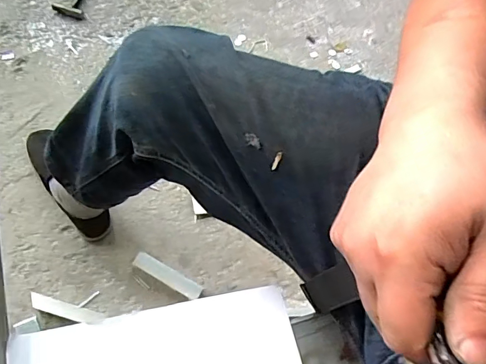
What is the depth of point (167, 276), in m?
0.801
